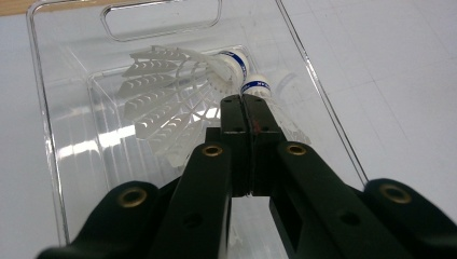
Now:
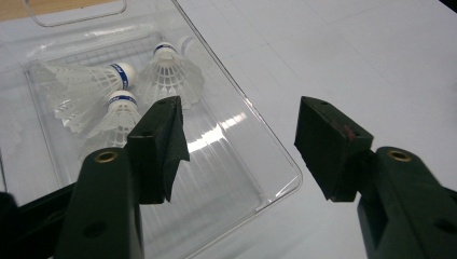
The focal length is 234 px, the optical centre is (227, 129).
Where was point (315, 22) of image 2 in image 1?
[436, 53]
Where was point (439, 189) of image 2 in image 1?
on the gripper
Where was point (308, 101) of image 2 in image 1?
on the gripper
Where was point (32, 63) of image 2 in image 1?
[96, 74]
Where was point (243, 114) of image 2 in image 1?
hidden
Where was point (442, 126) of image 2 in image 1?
out of view
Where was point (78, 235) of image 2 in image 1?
on the gripper
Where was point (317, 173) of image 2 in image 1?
on the gripper
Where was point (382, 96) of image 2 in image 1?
out of view
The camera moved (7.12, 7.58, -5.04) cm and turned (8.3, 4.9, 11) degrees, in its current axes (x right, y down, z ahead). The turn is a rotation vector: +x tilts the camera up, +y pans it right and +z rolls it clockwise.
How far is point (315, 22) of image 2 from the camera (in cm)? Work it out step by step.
Match in image 1: (436, 53)
Lens distortion: small
With the camera's turn undone = (436, 53) rotated by (-8.3, -4.9, -11) degrees = (382, 60)
Parallax in x = 382 - 315 = 67 px
Pixels from centre = 382 - 227 = 155 px
Depth = (focal length · move right - pixels from centre · move ahead) / parallax = (234 · 7.12 - 155 · (-5.04)) / 67 = (1666.08 - (-781.2)) / 67 = 2447.28 / 67 = 36.5 cm
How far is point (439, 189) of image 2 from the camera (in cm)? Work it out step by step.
Match in image 1: it moves with the camera, so can't triangulate
Estimated depth ≈ 6.0 cm
